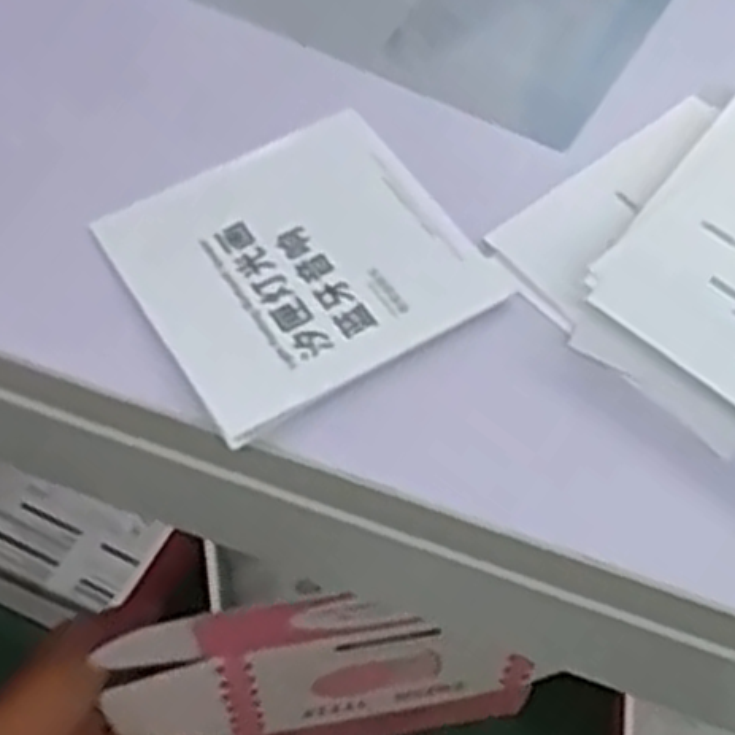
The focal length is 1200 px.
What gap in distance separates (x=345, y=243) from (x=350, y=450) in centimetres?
4.8

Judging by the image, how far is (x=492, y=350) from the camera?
9.85 inches

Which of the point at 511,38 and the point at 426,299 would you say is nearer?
the point at 426,299

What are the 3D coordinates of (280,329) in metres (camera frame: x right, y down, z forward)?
(-0.018, -0.008, 0.251)

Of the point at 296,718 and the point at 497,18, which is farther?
the point at 296,718

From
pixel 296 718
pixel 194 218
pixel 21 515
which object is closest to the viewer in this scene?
pixel 194 218

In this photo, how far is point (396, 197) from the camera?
27.1 centimetres

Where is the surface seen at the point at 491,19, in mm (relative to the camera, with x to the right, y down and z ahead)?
(31, -87, 303)

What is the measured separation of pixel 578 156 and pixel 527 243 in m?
0.03

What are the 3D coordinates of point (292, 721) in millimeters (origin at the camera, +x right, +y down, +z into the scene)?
(-37, 174, 590)

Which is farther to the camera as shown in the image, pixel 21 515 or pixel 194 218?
pixel 21 515

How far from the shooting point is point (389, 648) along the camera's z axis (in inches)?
21.04

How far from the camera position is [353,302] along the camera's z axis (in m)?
0.26

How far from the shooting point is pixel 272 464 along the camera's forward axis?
0.803 feet

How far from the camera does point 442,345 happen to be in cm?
24.9

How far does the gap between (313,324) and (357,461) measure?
0.03 meters

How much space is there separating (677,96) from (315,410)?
0.12m

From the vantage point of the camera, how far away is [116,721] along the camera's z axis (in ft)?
1.98

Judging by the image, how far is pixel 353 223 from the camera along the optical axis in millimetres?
266

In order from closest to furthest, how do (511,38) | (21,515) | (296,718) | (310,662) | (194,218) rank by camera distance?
(194,218)
(511,38)
(310,662)
(296,718)
(21,515)

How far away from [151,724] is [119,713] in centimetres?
2.1

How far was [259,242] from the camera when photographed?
26.5cm

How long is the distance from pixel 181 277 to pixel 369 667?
34.0 centimetres
